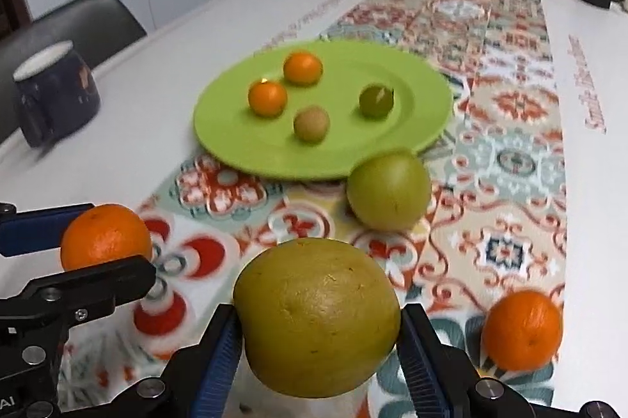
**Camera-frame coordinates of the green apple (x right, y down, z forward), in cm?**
(3.7, -0.9, 21.1)

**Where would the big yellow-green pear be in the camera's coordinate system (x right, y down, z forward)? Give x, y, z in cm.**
(0.0, 2.8, 9.6)

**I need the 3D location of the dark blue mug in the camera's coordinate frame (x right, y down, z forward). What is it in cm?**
(-26.9, -11.4, 32.5)

